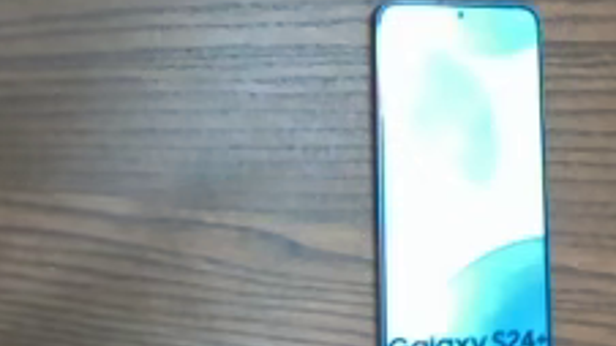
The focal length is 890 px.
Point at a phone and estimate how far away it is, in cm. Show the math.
Pixel: (464, 265)
Edges: (379, 191), (543, 188)
Span in pixels = √((543 - 379)² + (191 - 188)²) = 164 px
Actual span ≈ 7.2 cm
Depth = focal length · actual span / span in pixels = 890 · 7.2 / 164 = 39.1 cm
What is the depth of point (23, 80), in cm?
34.7
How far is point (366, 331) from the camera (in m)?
0.367
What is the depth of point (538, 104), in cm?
38.5
